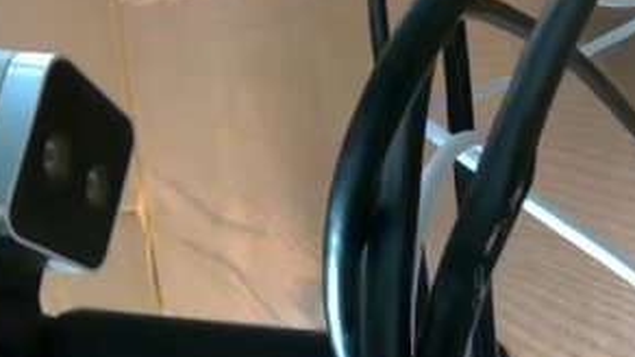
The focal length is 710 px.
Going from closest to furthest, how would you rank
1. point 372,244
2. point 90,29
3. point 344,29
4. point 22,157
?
point 372,244
point 22,157
point 344,29
point 90,29

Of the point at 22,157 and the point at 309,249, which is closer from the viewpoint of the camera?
the point at 22,157

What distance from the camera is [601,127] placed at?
0.23m

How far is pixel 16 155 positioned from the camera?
15.4cm

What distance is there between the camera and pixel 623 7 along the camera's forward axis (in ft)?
0.72

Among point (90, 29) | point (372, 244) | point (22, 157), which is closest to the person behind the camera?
point (372, 244)

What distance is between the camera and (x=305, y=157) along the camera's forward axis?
1.504 ft

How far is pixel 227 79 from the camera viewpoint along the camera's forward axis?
0.58 m

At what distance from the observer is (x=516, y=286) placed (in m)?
0.28

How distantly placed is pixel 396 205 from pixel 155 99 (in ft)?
2.45

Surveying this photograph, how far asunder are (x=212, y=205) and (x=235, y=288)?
0.08m

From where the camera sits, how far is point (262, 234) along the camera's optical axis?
56.2cm

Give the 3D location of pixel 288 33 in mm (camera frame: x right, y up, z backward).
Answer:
(-17, 88, -453)

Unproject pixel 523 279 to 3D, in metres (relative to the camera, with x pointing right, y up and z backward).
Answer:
(0.084, -0.041, -0.279)

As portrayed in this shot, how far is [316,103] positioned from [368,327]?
13.99 inches

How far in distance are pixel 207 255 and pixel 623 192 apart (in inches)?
21.19

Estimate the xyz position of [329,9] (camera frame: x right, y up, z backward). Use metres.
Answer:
(0.008, 0.091, -0.399)

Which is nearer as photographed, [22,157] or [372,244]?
[372,244]

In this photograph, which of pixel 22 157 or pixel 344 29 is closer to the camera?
pixel 22 157

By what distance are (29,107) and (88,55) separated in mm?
784

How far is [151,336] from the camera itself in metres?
0.14

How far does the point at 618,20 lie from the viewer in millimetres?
220

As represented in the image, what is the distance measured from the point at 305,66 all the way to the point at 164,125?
0.39 metres
